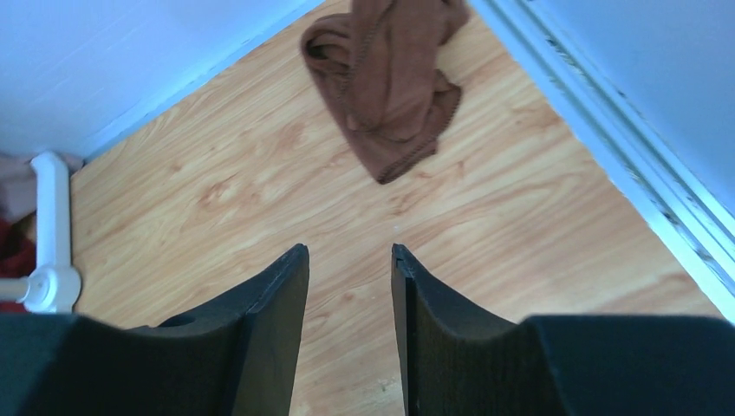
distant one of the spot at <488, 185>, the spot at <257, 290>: spot at <488, 185>
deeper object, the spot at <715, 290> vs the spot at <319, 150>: spot at <319, 150>
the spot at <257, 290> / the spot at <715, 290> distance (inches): 14.2
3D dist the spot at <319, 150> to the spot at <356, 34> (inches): 4.9
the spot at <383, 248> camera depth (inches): 14.5
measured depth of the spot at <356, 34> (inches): 14.1
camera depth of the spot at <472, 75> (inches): 15.0
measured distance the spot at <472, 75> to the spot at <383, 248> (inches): 7.8
